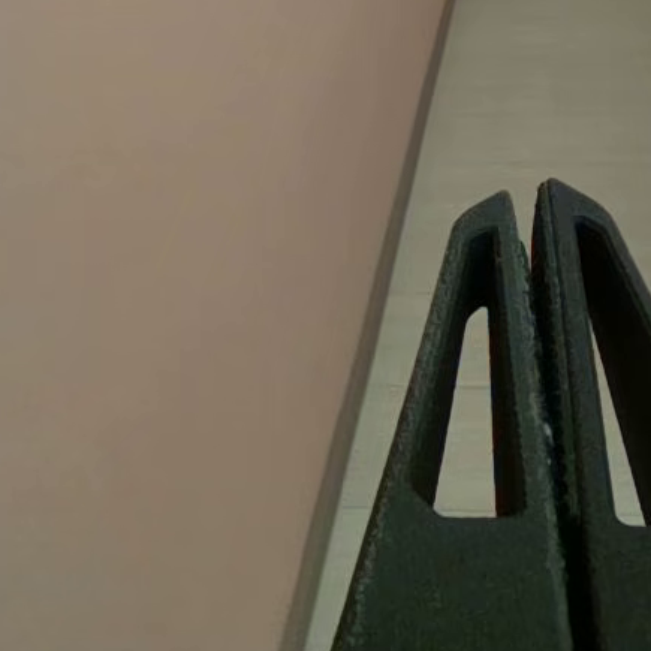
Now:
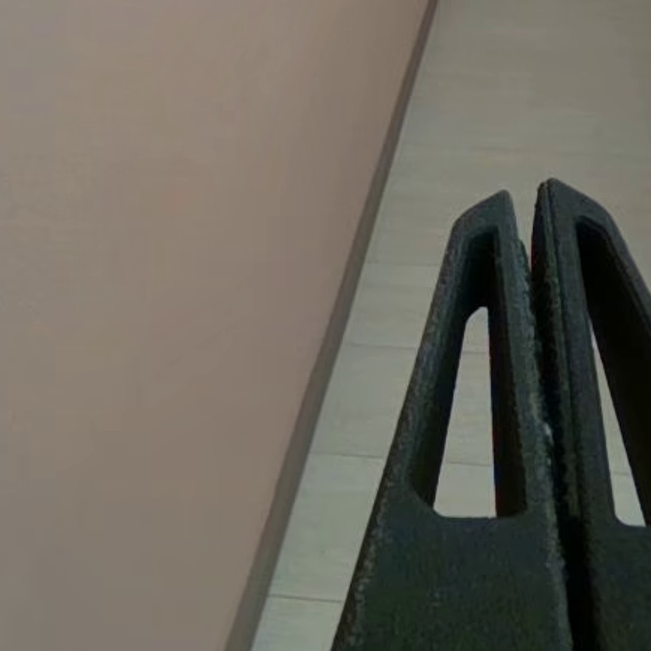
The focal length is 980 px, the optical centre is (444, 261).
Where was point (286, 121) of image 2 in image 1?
[292, 162]
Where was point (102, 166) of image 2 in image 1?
[72, 252]
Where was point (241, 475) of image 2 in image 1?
[261, 547]
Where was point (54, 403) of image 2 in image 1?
[27, 528]
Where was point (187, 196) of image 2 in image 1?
[180, 265]
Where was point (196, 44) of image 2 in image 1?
[181, 97]
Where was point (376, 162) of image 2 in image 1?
[395, 185]
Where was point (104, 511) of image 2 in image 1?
[97, 631]
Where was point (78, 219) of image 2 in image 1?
[45, 317]
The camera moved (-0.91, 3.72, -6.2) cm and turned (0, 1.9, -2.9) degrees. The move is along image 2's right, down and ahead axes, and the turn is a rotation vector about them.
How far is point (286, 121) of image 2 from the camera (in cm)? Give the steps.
Same point in image 1: (292, 162)
Lens distortion: small
With the camera's turn undone = (292, 162) rotated by (0, -1.9, 2.9) degrees = (264, 153)
Shift in y = 153 - 121 = 32 px
Pixels from centre = 153 - 261 = -108 px
Depth = (focal length · move down - pixels from centre · move ahead) / shift = (980 · 3.72 - (-108) · (-6.2)) / 32 = (3645.6 - 669.6) / 32 = 2976 / 32 = 93.0 cm
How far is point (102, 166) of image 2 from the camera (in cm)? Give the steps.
Same point in image 1: (72, 252)
Lens distortion: small
With the camera's turn undone = (72, 252) rotated by (0, -1.9, 2.9) degrees = (35, 232)
Shift in x = 35 - 102 = -67 px
Pixels from centre = 35 - 444 = -409 px
Depth = (focal length · move right - pixels from centre · move ahead) / shift = (980 · (-0.91) - (-409) · (-6.2)) / (-67) = (-891.8 - 2535.8) / (-67) = -3427.6 / (-67) = 51.2 cm
